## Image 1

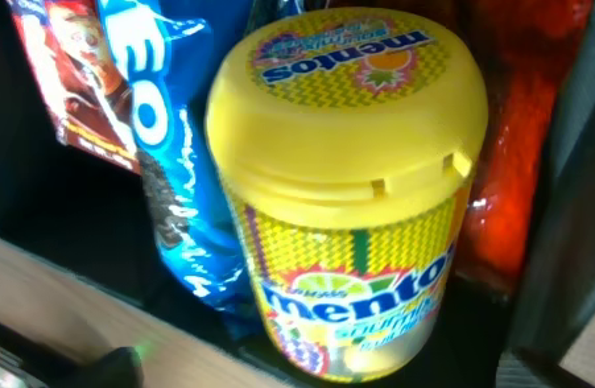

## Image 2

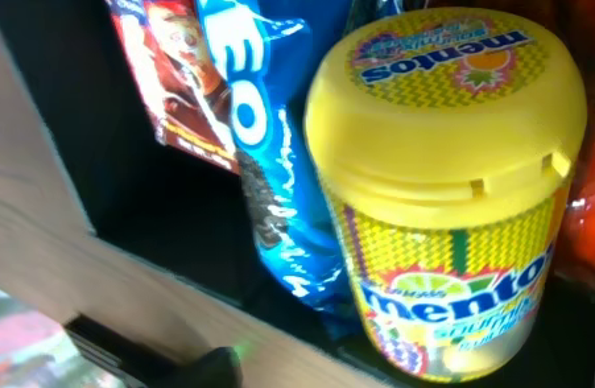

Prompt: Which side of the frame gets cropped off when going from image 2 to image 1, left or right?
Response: Left

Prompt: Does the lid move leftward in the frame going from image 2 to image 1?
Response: Yes

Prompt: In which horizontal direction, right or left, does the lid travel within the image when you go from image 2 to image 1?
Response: Left

